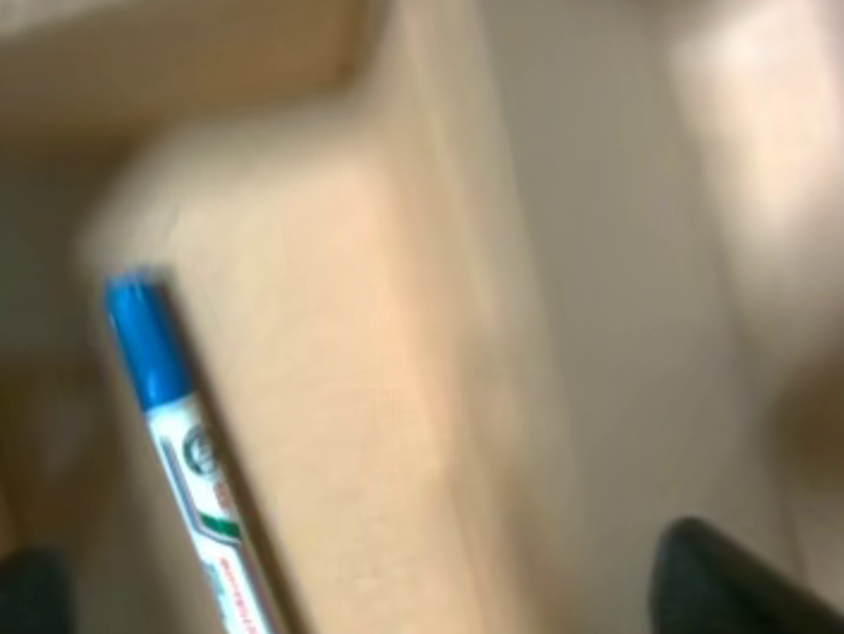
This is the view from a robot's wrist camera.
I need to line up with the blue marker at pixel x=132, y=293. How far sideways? Probably 6 centimeters left.
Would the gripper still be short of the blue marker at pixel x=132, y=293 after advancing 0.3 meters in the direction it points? nope
